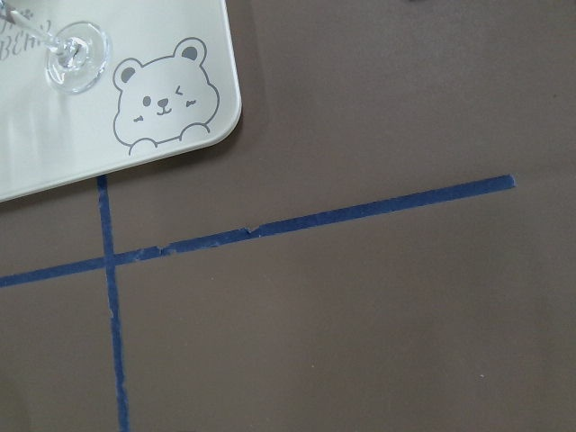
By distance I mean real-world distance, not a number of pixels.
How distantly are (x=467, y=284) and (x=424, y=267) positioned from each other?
0.100 feet

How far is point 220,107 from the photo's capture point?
34.9cm

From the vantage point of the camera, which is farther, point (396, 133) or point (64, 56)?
point (64, 56)

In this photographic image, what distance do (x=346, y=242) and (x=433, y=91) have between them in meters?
0.129

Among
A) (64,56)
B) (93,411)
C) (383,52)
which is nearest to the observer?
(383,52)

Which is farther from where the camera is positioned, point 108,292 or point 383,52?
point 108,292

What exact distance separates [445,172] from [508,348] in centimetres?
12.7

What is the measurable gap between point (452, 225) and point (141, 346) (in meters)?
0.264

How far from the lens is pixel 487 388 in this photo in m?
0.278

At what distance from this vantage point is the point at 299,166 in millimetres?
329

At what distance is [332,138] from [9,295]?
12.99 inches

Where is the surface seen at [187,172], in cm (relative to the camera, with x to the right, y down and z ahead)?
(-8.6, -3.6, 35.3)

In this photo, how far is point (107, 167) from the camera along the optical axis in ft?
1.186

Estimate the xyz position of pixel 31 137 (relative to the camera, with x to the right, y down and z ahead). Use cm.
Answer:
(-24.8, -7.4, 39.9)

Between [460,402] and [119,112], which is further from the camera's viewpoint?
[119,112]

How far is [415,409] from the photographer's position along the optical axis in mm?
288

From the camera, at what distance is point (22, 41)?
41.5 centimetres

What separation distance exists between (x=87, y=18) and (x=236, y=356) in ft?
1.127

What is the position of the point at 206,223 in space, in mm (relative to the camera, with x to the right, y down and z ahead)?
(-68, 7, 343)

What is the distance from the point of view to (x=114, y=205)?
14.48 inches

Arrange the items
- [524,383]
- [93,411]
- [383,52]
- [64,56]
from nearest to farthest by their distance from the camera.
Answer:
[524,383] → [383,52] → [93,411] → [64,56]

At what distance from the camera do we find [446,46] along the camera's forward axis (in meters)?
0.310

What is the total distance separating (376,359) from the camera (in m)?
0.298
